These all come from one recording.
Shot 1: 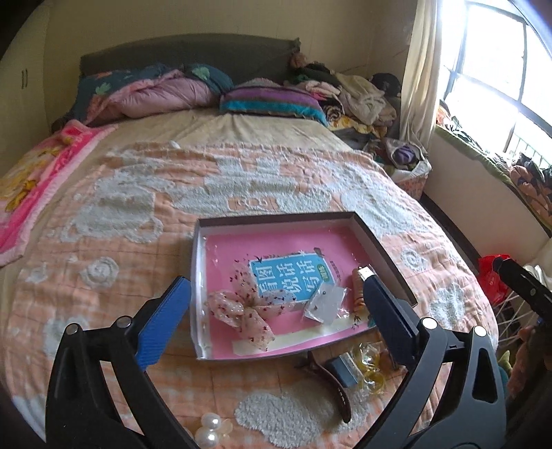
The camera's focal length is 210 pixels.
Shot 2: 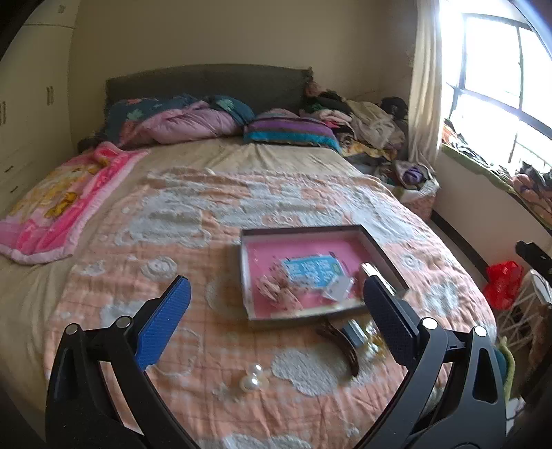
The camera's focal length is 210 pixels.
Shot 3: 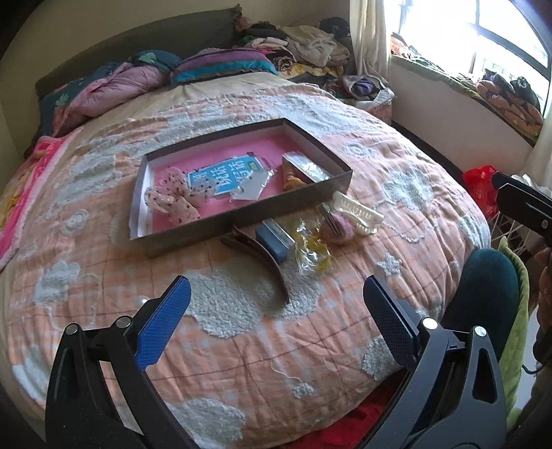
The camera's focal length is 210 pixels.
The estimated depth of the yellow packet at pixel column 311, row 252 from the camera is 235 millimetres.
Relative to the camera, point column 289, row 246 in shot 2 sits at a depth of 479 millimetres.
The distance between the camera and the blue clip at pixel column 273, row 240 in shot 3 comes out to 229 millimetres.
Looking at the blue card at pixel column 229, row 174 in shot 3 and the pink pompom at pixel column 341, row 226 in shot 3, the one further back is the blue card.
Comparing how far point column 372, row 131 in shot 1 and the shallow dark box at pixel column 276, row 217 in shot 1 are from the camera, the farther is point column 372, row 131 in shot 1.
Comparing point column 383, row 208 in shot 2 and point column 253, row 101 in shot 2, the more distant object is point column 253, row 101 in shot 2.
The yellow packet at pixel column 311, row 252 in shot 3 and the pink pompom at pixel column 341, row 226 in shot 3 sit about 45 millimetres from each other.
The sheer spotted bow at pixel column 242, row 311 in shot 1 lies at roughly 232 millimetres from the camera.
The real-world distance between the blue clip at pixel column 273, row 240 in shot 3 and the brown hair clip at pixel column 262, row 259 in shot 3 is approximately 23 millimetres.
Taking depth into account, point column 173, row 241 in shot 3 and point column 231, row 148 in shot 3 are 238 millimetres apart.
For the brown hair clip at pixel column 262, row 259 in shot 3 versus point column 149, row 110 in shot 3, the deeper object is point column 149, row 110 in shot 3.
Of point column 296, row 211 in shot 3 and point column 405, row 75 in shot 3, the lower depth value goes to point column 296, row 211 in shot 3.
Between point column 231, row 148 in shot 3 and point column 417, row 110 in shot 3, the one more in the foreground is point column 231, row 148 in shot 3.
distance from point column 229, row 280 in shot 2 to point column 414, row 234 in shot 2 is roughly 553 millimetres
